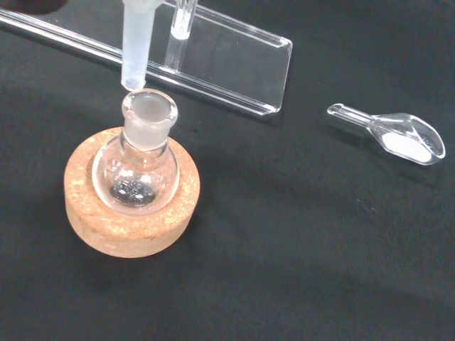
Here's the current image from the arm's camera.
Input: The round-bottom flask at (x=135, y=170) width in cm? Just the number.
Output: 4.1
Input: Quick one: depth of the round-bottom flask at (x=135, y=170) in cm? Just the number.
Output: 23.9
